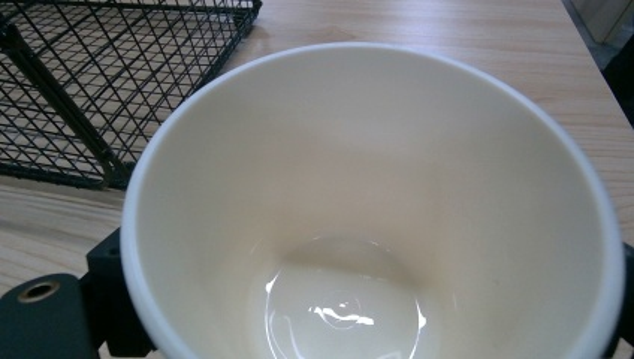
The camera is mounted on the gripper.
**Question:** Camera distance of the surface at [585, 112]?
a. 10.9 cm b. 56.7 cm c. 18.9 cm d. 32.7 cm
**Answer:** c. 18.9 cm

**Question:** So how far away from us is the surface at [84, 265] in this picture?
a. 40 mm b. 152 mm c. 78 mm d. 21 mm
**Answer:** b. 152 mm

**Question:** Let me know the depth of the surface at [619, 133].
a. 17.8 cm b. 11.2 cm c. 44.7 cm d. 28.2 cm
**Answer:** a. 17.8 cm

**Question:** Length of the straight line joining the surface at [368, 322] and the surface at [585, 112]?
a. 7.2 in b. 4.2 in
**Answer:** a. 7.2 in

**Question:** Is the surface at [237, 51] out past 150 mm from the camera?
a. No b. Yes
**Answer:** b. Yes

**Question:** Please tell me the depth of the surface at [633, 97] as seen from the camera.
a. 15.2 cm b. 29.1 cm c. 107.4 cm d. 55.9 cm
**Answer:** c. 107.4 cm

